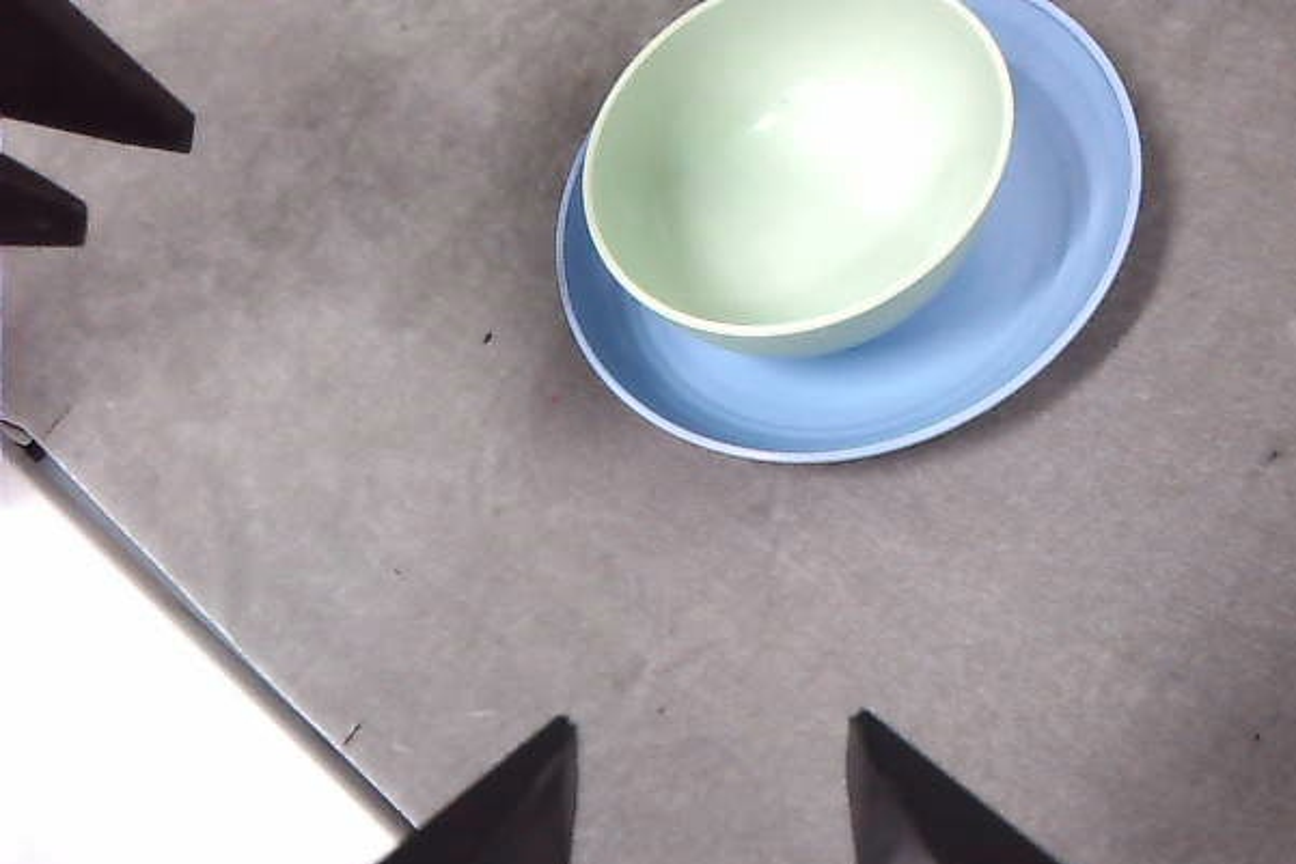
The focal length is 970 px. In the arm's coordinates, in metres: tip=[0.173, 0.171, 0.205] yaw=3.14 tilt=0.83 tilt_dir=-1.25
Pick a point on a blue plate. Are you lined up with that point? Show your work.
Blue plate: pixel (1051, 242)
Going straight down, the gripper lands at: (909, 853)
Offset right in the image ≈ 0.063 m
Offset up in the image ≈ 0.191 m
Image right, in the arm's axes = (cos(yaw), sin(yaw)) = (cos(3.14), sin(3.14)) = (-1.000, 0.002)
Image up, in the arm's axes = (-sin(yaw), cos(yaw)) = (-0.002, -1.000)
Move = offset right * image right + offset up * image up = 0.063 * (-1.000, 0.002) + 0.191 * (-0.002, -1.000) = (-0.063, -0.191) m
Target = tip + move = (0.173, 0.171) + (-0.063, -0.191) = (0.110, -0.020) m
Distance to move = sqrt((-0.063)^2 + (-0.191)^2) = 0.201 m
Lined up (within 0.02 m)? 0.201 >= 0.02, so no
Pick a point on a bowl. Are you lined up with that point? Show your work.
Bowl: pixel (798, 160)
Going straight down, the gripper lands at: (909, 853)
Offset right in the image ≈ -0.019 m
Offset up in the image ≈ 0.240 m
Image right, in the arm's axes = (cos(yaw), sin(yaw)) = (cos(3.14), sin(3.14)) = (-1.000, 0.002)
Image up, in the arm's axes = (-sin(yaw), cos(yaw)) = (-0.002, -1.000)
Move = offset right * image right + offset up * image up = -0.019 * (-1.000, 0.002) + 0.240 * (-0.002, -1.000) = (0.019, -0.240) m
Target = tip + move = (0.173, 0.171) + (0.019, -0.240) = (0.192, -0.069) m
Distance to move = sqrt(0.019^2 + (-0.240)^2) = 0.241 m
Lined up (within 0.02 m)? 0.241 >= 0.02, so no
